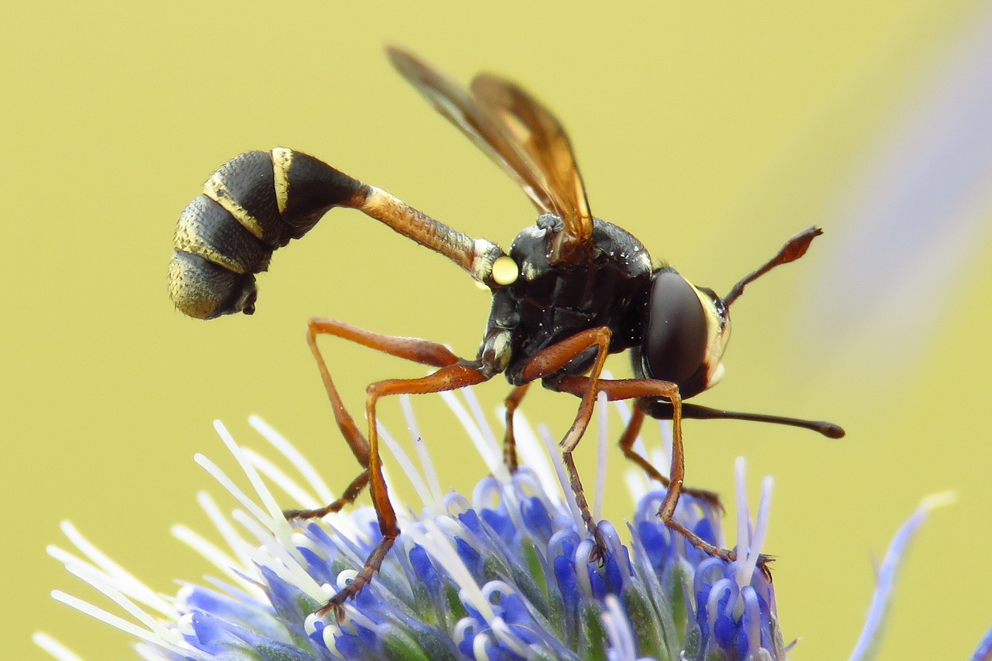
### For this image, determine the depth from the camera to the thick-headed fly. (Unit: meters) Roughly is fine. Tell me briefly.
Looks like 0.03 meters.

